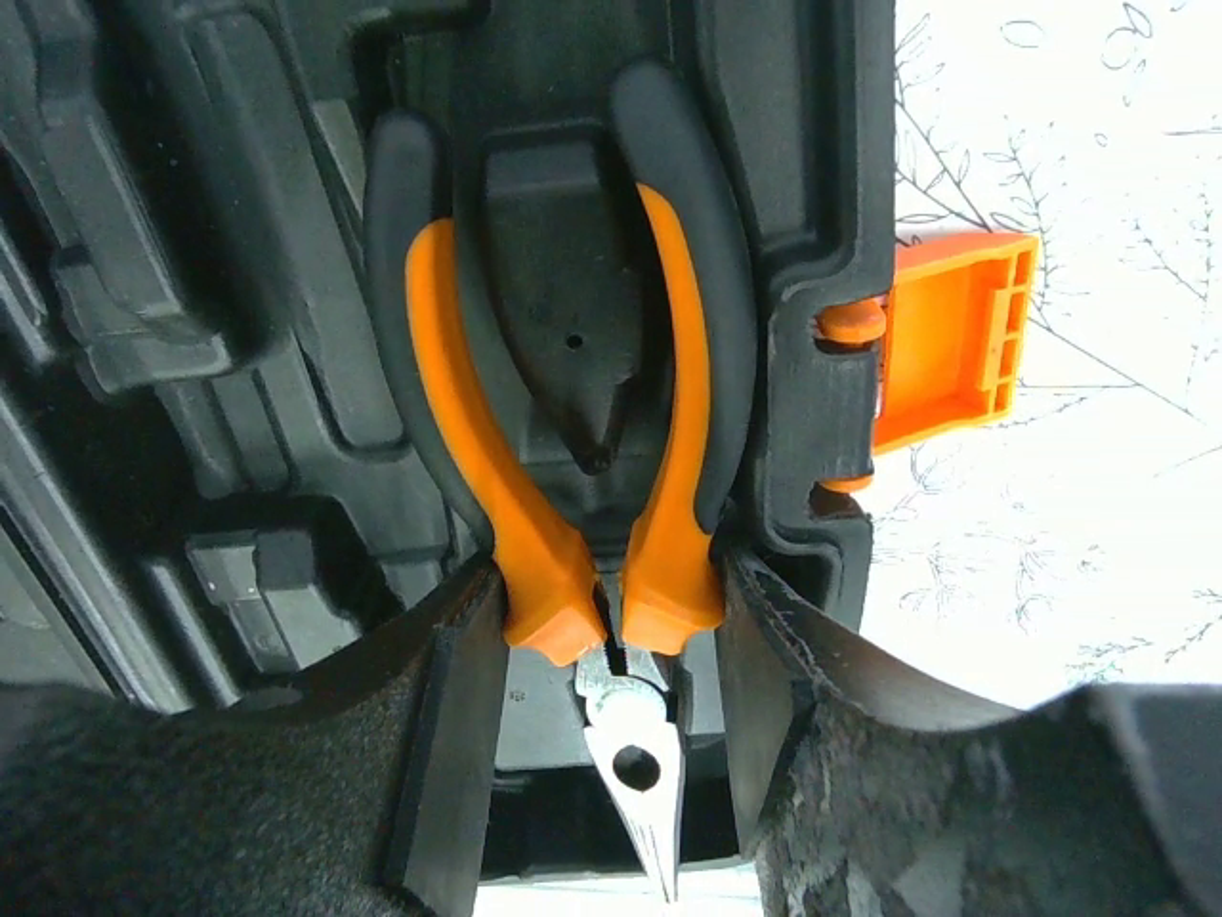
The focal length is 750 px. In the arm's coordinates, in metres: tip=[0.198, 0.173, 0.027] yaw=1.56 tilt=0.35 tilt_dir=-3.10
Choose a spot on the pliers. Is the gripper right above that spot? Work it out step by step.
Pliers: at (562, 606)
Spot straight below the gripper: (614, 560)
Offset right in the image ≈ -0.008 m
Offset up in the image ≈ 0.008 m, ignoring height (the point only appears below the landing spot because of the viewpoint)
Image right, in the arm's axes = (cos(yaw), sin(yaw)) = (cos(1.56), sin(1.56)) = (0.011, 1.000)
Image up, in the arm's axes = (-sin(yaw), cos(yaw)) = (-1.000, 0.011)
Move = offset right * image right + offset up * image up = -0.008 * (0.011, 1.000) + 0.008 * (-1.000, 0.011) = (-0.008, -0.008) m
New position = tip + move = (0.198, 0.173) + (-0.008, -0.008) = (0.190, 0.165) m
Distance to move = sqrt((-0.008)^2 + (-0.008)^2) = 0.011 m
Lined up (within 0.02 m)? 0.011 < 0.02, so yes
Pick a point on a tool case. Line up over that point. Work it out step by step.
Tool case: at (222, 507)
Spot straight below the gripper: (614, 560)
Offset right in the image ≈ -0.083 m
Offset up in the image ≈ 0.005 m
Image right, in the arm's axes = (cos(yaw), sin(yaw)) = (cos(1.56), sin(1.56)) = (0.011, 1.000)
Image up, in the arm's axes = (-sin(yaw), cos(yaw)) = (-1.000, 0.011)
Move = offset right * image right + offset up * image up = -0.083 * (0.011, 1.000) + 0.005 * (-1.000, 0.011) = (-0.006, -0.083) m
New position = tip + move = (0.198, 0.173) + (-0.006, -0.083) = (0.192, 0.090) m
Distance to move = sqrt((-0.006)^2 + (-0.083)^2) = 0.083 m
Lined up already (within 0.02 m)? 0.083 >= 0.02, so no
